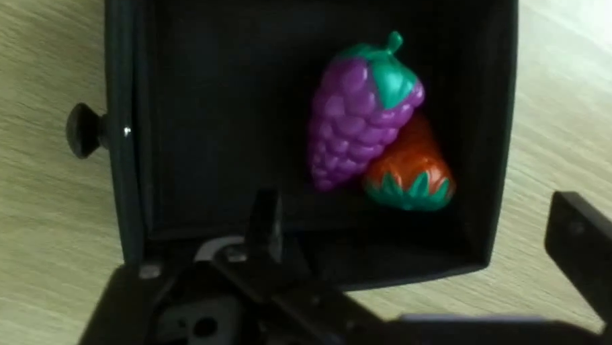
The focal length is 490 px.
range offset point (261, 91) behind point (296, 301) (centimetres):
16.1
the black box near (217, 92) depth estimate (centimetres):
24.9
depth at the strawberry (centimetres):
23.2
